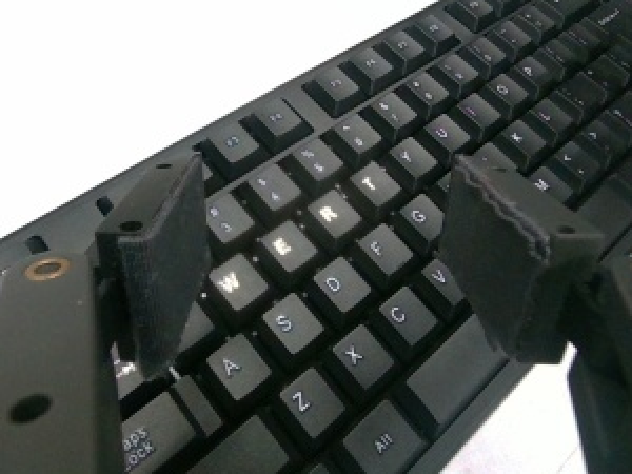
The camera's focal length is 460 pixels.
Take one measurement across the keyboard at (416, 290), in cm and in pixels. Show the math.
Actual size ~ 13.1 cm
Opposite edges: (299, 77), (484, 415)
Size in pixels = sqrt((484 - 299)**2 + (415 - 77)**2) = 385 px
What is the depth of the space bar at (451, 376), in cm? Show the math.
Actual size ~ 1.5 cm
Opposite edges: (431, 356), (471, 396)
Size in pixels = sqrt((471 - 431)**2 + (396 - 356)**2) = 57 px
Depth = focal length * actual size / size in pixels = 460 * 1.5 / 57 = 12.1 cm
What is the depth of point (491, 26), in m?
0.20
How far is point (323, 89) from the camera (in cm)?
16.9
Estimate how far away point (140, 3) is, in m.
0.21
